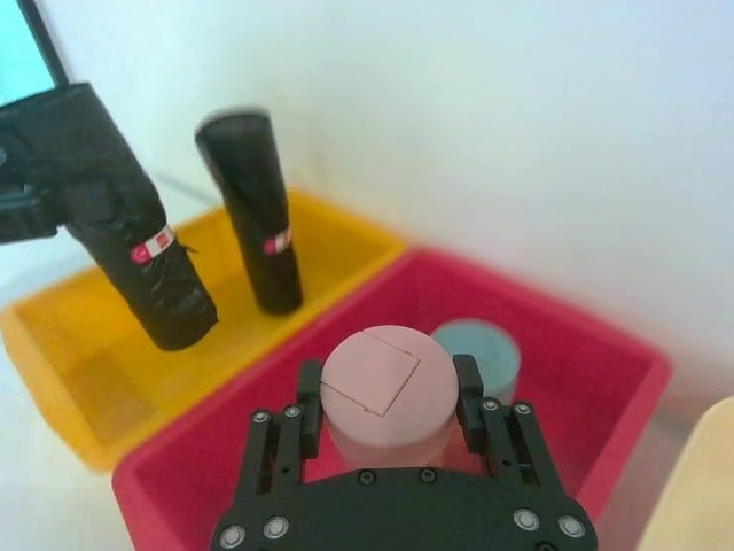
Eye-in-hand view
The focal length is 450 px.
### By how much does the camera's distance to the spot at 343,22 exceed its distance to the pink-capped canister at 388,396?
173 mm.

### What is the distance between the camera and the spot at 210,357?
357 mm.

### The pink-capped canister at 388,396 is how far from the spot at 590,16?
203 mm.

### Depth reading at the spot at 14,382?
351 mm.

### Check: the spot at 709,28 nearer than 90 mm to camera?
Nope.

